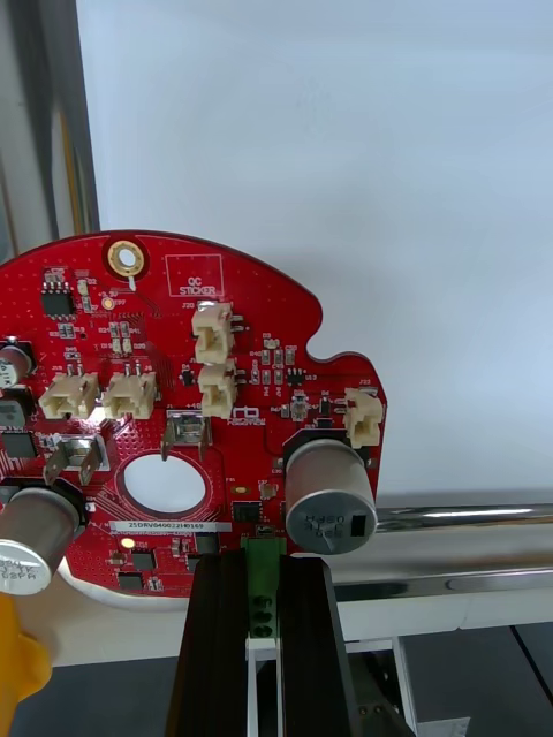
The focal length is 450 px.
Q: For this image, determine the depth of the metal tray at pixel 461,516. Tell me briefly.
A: Maybe 8.3 inches.
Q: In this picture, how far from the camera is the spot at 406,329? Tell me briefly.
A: Looks like 7.0 inches.
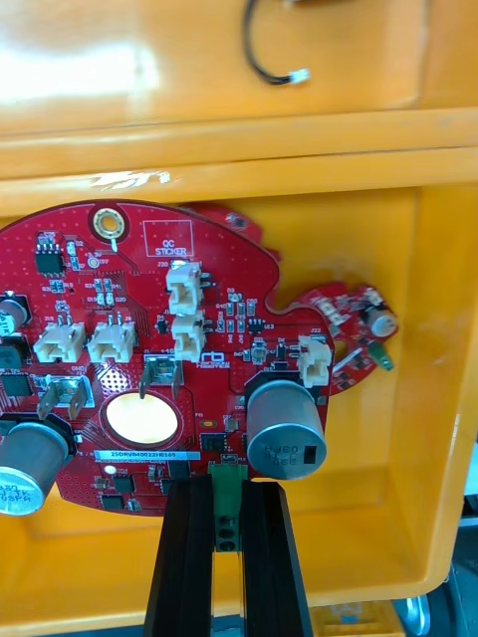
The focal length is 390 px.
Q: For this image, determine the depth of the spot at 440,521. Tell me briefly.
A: Maybe 10.2 inches.
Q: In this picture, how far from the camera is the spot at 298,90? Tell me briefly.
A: Looks like 8.3 inches.
